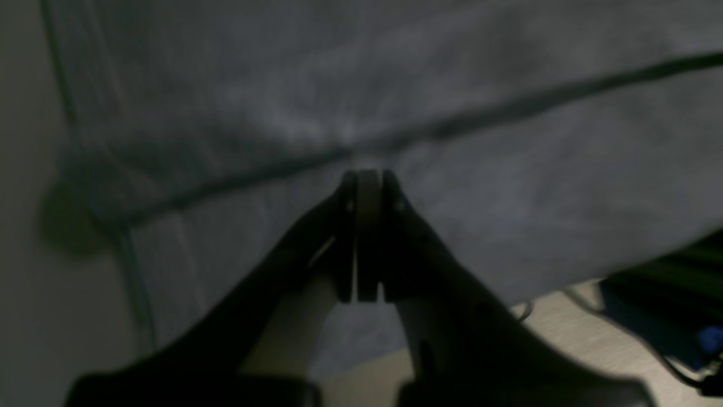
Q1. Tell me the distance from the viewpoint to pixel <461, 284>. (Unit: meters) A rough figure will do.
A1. 0.07 m

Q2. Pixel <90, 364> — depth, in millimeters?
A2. 136 mm

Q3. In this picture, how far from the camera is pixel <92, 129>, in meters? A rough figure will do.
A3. 0.13 m

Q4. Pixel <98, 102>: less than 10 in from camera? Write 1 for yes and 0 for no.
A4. 1

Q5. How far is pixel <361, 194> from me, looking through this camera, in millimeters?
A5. 98 mm

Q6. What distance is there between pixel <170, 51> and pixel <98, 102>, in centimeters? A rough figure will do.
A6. 4 cm

